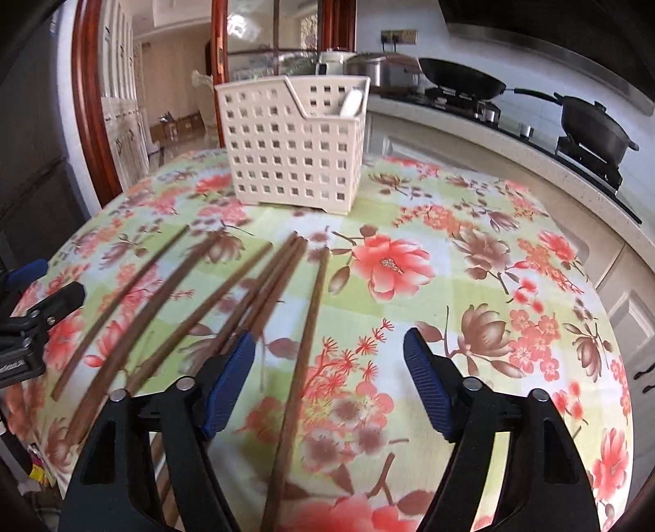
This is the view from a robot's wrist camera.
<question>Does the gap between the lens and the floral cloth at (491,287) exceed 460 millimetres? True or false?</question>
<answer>False</answer>
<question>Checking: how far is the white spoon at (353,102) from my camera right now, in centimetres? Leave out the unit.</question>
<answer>22.8</answer>
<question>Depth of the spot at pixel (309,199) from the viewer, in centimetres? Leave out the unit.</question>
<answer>26.7</answer>
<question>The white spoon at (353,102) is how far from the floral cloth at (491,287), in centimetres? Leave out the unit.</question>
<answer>23.3</answer>
